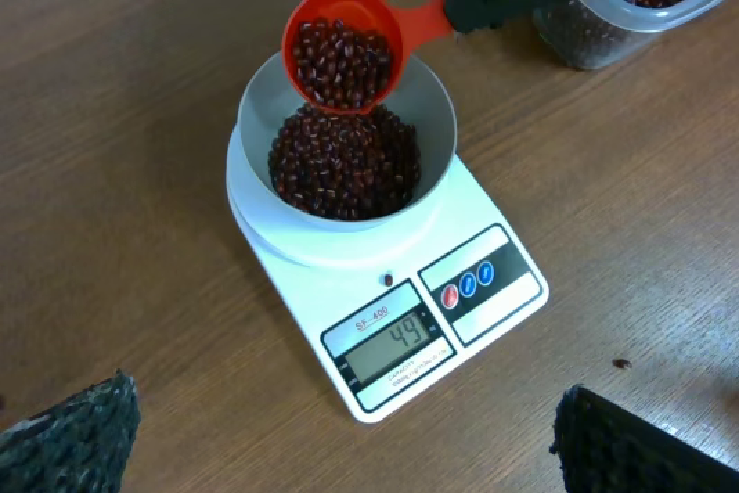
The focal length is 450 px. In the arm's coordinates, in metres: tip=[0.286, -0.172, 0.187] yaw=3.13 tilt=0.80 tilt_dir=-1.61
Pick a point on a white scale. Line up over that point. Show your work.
White scale: pixel (392, 334)
Spot straight below the gripper: (342, 410)
Error right in the picture ≈ 0.030 m
Error up in the picture ≈ 0.045 m
Picture right, in the arm's axes = (cos(yaw), sin(yaw)) = (cos(3.13), sin(3.13)) = (-1.000, 0.012)
Picture up, in the arm's axes = (-sin(yaw), cos(yaw)) = (-0.012, -1.000)
Move = error right * picture right + error up * picture up = 0.030 * (-1.000, 0.012) + 0.045 * (-0.012, -1.000) = (-0.031, -0.045) m
Goal = tip + move = (0.286, -0.172) + (-0.031, -0.045) = (0.255, -0.217) m
Distance to move = sqrt((-0.031)^2 + (-0.045)^2) = 0.055 m
Already lined up (within 0.02 m)? 0.055 >= 0.02, so no
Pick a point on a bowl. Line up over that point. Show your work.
Bowl: pixel (420, 103)
Spot straight below the gripper: (342, 410)
Error right in the picture ≈ 0.044 m
Error up in the picture ≈ 0.177 m
Picture right, in the arm's axes = (cos(yaw), sin(yaw)) = (cos(3.13), sin(3.13)) = (-1.000, 0.012)
Picture up, in the arm's axes = (-sin(yaw), cos(yaw)) = (-0.012, -1.000)
Move = error right * picture right + error up * picture up = 0.044 * (-1.000, 0.012) + 0.177 * (-0.012, -1.000) = (-0.046, -0.176) m
Goal = tip + move = (0.286, -0.172) + (-0.046, -0.176) = (0.240, -0.348) m
Distance to move = sqrt((-0.046)^2 + (-0.176)^2) = 0.182 m
Already lined up (within 0.02 m)? 0.182 >= 0.02, so no
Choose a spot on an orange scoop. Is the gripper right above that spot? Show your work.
Orange scoop: pixel (411, 27)
Spot straight below the gripper: (342, 410)
Error right in the picture ≈ 0.028 m
Error up in the picture ≈ 0.165 m
Picture right, in the arm's axes = (cos(yaw), sin(yaw)) = (cos(3.13), sin(3.13)) = (-1.000, 0.012)
Picture up, in the arm's axes = (-sin(yaw), cos(yaw)) = (-0.012, -1.000)
Move = error right * picture right + error up * picture up = 0.028 * (-1.000, 0.012) + 0.165 * (-0.012, -1.000) = (-0.030, -0.165) m
Goal = tip + move = (0.286, -0.172) + (-0.030, -0.165) = (0.256, -0.337) m
Distance to move = sqrt((-0.030)^2 + (-0.165)^2) = 0.168 m
Lined up (within 0.02 m)? 0.168 >= 0.02, so no
